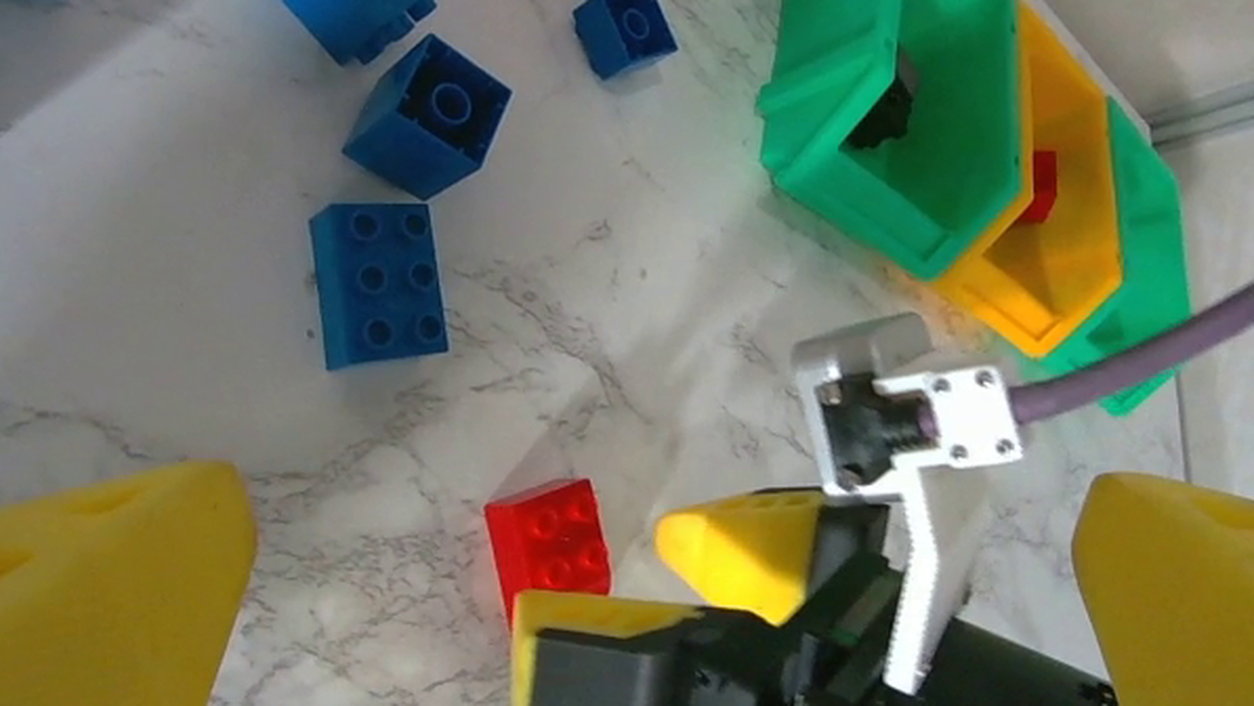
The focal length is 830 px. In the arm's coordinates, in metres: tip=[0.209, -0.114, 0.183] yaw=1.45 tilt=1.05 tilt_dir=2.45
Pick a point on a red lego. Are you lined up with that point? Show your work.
Red lego: pixel (549, 545)
Where the gripper would land if lowered straight down: (217, 498)
Gap right in the image ≈ 0.093 m
Gap up in the image ≈ -0.013 m
Image right, in the arm's axes = (cos(yaw), sin(yaw)) = (cos(1.45), sin(1.45)) = (0.121, 0.993)
Image up, in the arm's axes = (-sin(yaw), cos(yaw)) = (-0.993, 0.121)
Move = gap right × image right + gap up × image up = 0.093 × (0.121, 0.993) + (-0.013) × (-0.993, 0.121) = (0.024, 0.091) m
Goal = tip + move = (0.209, -0.114) + (0.024, 0.091) = (0.233, -0.023) m
Distance to move = √(0.024² + 0.091²) = 0.094 m
Lined up (within 0.02 m)? 0.094 ≥ 0.02, so no
